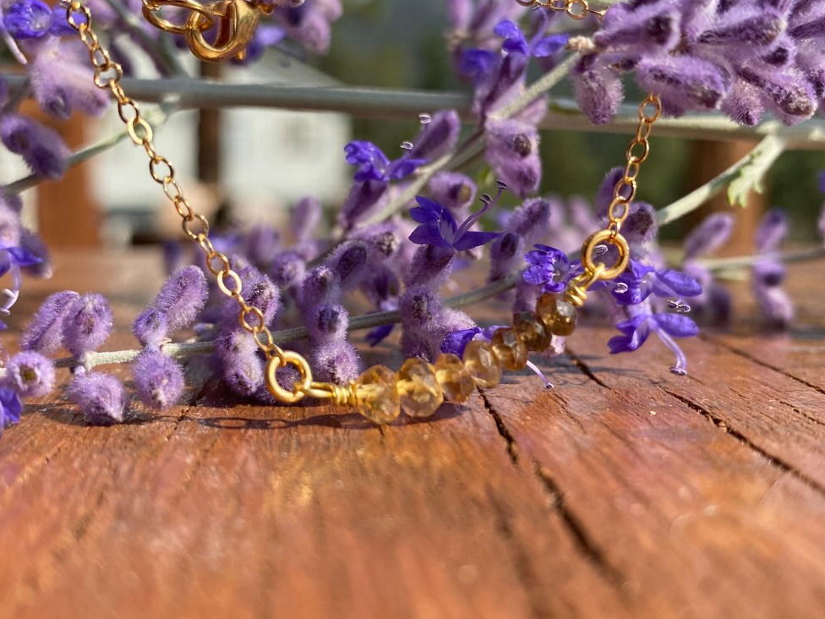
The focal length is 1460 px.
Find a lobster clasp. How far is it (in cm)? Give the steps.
Pixel: (211, 22)
Opposite edges: (143, 13), (254, 32)
Apparent span = √((254 - 143)² + (32 - 13)²) = 113 px
Actual span ≈ 1.0 cm
Distance from the camera = focal length × actual span / apparent span = 1460 × 1.0 / 113 = 12.9 cm
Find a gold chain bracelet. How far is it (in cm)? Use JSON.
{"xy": [377, 379], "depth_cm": 12.0}
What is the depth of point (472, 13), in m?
0.18
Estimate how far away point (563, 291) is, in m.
0.13
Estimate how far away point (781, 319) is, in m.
0.17
